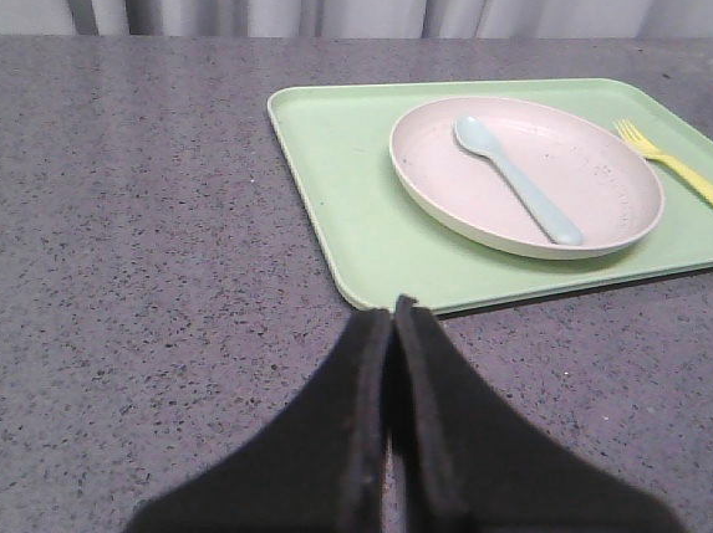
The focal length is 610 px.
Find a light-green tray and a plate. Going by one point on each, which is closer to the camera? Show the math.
Light-green tray: pixel (385, 250), depth ≈ 38.2 cm
Plate: pixel (601, 184), depth ≈ 47.0 cm
Compare the depths: 38.2 < 47.0
Closer to the camera: light-green tray
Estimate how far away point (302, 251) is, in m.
0.373
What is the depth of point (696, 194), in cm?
49.1
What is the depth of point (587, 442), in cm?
29.3
